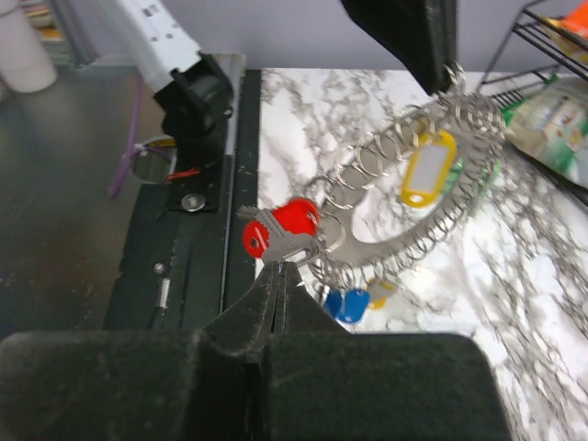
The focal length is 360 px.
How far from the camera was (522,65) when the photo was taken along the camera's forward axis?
0.73 meters

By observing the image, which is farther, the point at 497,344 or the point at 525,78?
the point at 525,78

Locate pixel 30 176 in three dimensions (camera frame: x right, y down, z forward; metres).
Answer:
(-0.376, -0.065, 0.505)

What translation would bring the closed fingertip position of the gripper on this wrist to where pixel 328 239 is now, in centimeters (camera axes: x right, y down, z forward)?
(2.4, -1.0, 5.4)

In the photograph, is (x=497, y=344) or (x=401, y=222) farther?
(x=401, y=222)

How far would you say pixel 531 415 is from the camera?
353 mm

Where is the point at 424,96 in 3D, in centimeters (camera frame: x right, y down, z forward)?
(23.4, -23.0, 65.8)

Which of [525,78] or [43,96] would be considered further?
[525,78]

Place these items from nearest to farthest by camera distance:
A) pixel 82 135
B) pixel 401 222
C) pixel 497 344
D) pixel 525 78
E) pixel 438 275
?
pixel 497 344 < pixel 438 275 < pixel 401 222 < pixel 82 135 < pixel 525 78

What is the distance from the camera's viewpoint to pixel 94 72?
25.88 inches

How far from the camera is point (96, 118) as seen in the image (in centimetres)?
58.2

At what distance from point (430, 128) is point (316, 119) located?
443mm

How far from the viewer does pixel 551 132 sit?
50.0 cm

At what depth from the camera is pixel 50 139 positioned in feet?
1.80

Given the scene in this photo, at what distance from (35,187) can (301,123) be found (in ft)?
1.32

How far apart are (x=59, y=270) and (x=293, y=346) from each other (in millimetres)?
480

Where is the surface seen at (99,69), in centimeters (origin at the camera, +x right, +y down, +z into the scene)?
(-36.6, -28.5, 66.4)

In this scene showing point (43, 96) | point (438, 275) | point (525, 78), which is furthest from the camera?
point (525, 78)

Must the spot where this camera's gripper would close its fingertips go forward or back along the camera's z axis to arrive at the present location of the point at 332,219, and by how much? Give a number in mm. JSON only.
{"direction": "forward", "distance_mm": 51}

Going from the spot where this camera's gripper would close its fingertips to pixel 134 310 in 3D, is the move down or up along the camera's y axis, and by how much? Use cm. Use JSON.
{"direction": "down", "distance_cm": 7.8}

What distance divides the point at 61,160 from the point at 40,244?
0.490ft

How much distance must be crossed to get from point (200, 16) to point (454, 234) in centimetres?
57.5

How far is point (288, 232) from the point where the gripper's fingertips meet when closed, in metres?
0.05

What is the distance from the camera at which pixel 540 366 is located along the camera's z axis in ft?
1.25

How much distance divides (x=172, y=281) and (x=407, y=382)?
422 millimetres

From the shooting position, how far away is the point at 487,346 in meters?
0.39

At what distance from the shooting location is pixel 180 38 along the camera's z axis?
409mm
